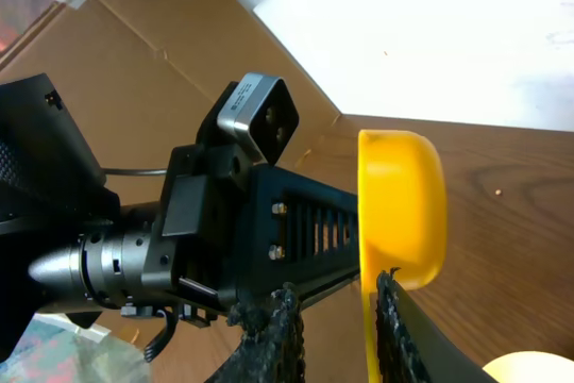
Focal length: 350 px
The distance from the fingertips to the bright yellow scoop is 49 mm.
